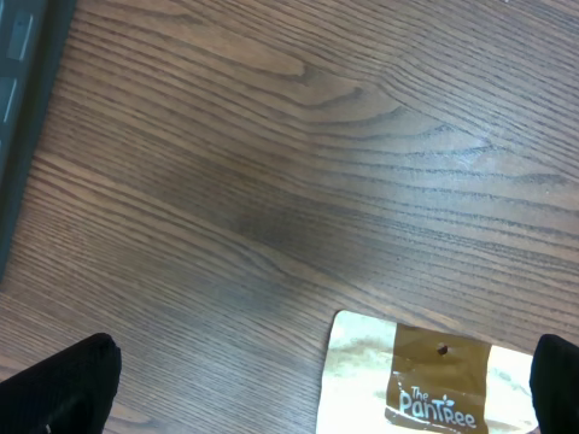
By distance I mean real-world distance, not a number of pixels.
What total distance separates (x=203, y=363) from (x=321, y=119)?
196 mm

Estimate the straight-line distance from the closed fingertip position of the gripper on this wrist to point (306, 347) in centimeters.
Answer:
19.8

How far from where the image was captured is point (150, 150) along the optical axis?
0.907 feet

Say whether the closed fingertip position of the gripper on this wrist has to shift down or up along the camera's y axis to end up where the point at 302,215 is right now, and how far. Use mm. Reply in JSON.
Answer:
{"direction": "up", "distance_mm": 35}

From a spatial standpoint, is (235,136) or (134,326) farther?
(134,326)

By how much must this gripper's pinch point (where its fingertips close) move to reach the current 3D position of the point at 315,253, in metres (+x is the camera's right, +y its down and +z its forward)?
(0.012, -0.008, 0.177)

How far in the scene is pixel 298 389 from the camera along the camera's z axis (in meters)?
0.289

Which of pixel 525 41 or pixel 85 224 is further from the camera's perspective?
pixel 85 224

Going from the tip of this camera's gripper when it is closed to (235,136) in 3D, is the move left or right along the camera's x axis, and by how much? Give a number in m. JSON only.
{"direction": "left", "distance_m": 0.042}

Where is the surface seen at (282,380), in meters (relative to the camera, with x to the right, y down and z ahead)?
(-0.004, 0.121, 0.289)

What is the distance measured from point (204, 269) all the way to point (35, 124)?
5.80 inches

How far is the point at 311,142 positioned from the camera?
262 mm

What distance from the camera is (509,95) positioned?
24.1 centimetres

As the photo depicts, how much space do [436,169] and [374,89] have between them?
6.6 centimetres

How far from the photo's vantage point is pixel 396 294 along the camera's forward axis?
0.269 meters

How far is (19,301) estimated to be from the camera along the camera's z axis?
1.003 feet

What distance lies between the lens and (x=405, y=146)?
25.4 centimetres

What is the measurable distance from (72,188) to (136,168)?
50 mm

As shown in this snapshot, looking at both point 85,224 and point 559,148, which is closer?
point 559,148

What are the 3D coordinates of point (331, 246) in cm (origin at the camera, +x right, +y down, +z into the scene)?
(2.9, 2.0, 27.0)

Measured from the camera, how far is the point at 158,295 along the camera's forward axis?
29.2 cm

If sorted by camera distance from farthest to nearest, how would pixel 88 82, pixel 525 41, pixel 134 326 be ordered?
pixel 134 326, pixel 88 82, pixel 525 41

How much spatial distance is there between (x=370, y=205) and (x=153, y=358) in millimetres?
197

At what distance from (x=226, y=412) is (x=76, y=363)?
24.7 cm

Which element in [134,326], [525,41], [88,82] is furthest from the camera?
[134,326]

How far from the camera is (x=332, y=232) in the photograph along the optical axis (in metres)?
0.269

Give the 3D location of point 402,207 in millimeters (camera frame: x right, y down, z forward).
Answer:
(77, -6, 260)
